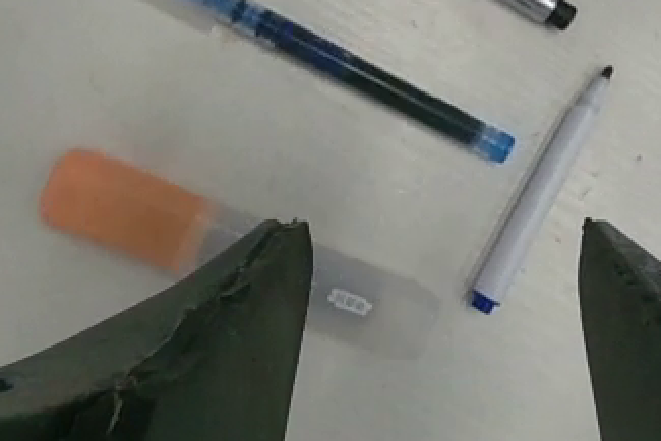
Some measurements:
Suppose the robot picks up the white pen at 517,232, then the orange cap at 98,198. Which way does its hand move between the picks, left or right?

Left.

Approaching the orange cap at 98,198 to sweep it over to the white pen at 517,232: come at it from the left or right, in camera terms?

Left.

